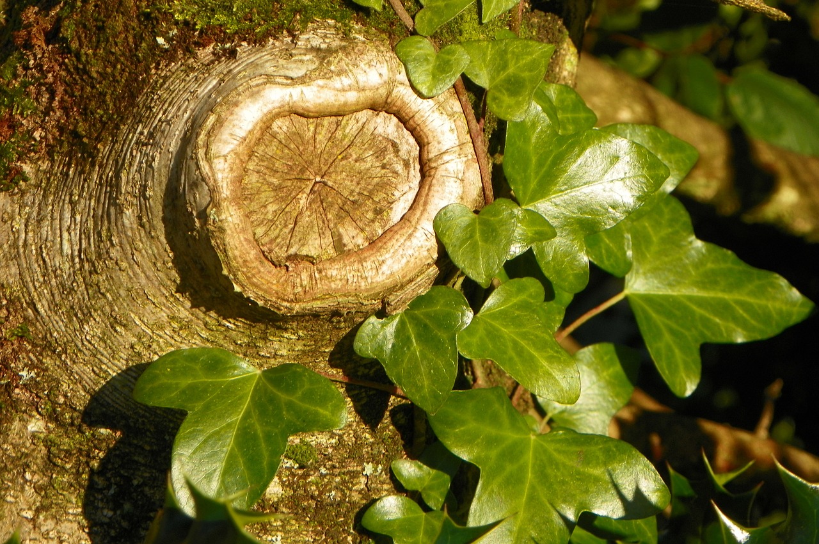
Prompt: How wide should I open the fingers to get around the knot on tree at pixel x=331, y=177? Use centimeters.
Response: That'd be about 7.2 cm.

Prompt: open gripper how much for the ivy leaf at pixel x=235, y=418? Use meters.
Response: Looks like 0.056 m.

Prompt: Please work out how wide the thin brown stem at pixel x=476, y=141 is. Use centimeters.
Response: Close to 0.3 cm.

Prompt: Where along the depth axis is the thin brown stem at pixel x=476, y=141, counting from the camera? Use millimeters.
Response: The depth is 252 mm.

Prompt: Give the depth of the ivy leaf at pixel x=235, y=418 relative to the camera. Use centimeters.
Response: It's roughly 25.0 cm from the lens.

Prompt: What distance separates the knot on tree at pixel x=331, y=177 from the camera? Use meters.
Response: Roughly 0.246 m.

